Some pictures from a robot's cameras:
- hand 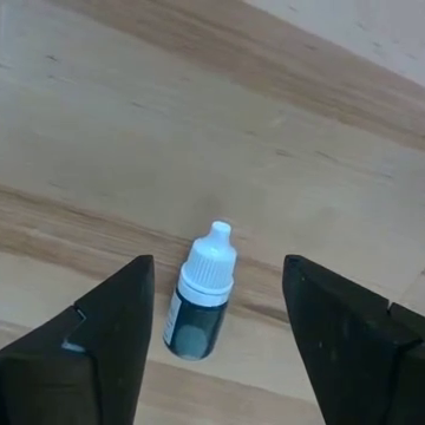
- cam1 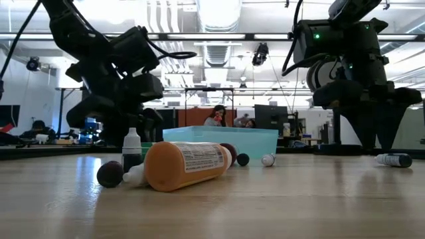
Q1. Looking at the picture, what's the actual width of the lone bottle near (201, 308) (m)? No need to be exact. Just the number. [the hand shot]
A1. 0.02

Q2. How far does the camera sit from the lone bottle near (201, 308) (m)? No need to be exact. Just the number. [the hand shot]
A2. 0.12

